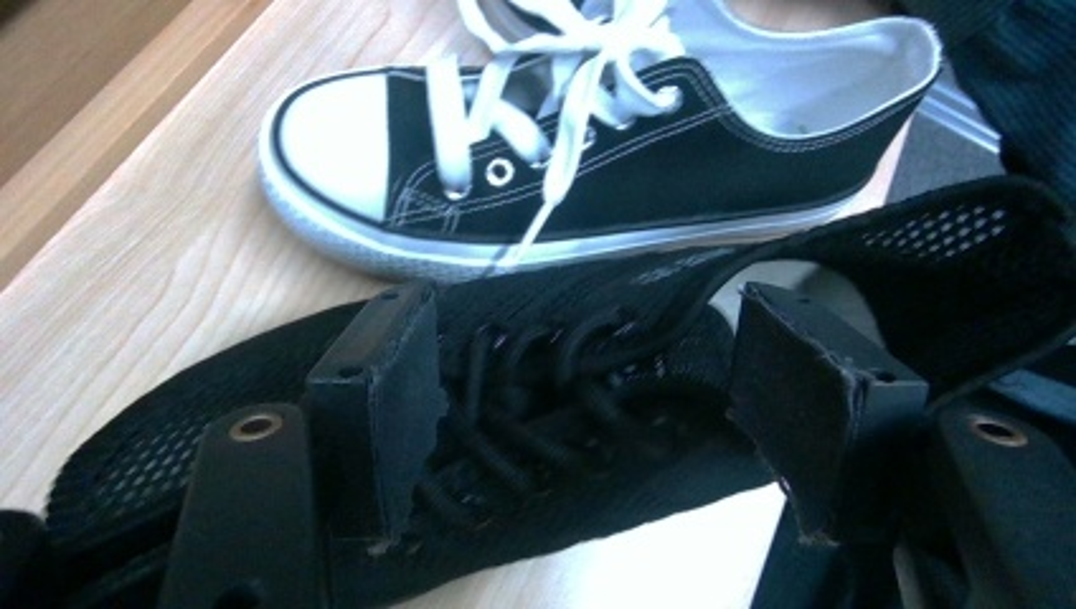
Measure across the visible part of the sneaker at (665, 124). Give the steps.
Actual size ≈ 24.3 cm
Edge pixels: (262, 179), (921, 90)
Apparent size = √((921 - 262)² + (179 - 90)²) = 665 px
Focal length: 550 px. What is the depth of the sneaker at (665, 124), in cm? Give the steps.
Depth = focal length · actual size / apparent size = 550 · 24.3 / 665 = 20.1 cm
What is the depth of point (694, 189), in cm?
20.7
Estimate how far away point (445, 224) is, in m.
0.200
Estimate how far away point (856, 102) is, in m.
0.218
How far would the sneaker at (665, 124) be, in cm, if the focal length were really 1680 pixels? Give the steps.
Depth = focal length · actual size / apparent size = 1680 · 24.3 / 665 = 61.4 cm
